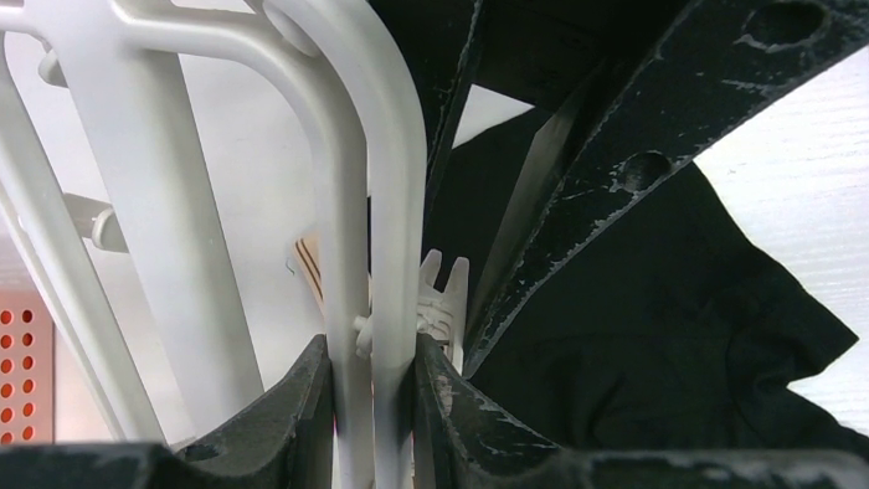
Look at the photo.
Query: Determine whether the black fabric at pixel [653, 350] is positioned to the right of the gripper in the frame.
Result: Yes.
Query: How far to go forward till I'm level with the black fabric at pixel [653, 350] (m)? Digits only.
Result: 0.06
